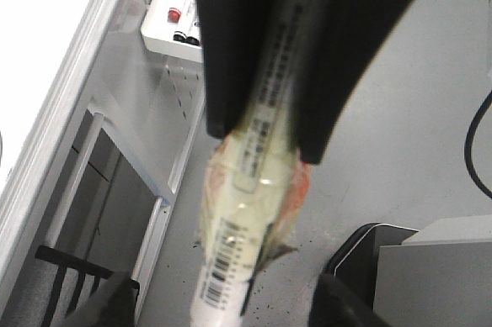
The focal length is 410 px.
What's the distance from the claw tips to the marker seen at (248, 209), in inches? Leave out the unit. 1.4
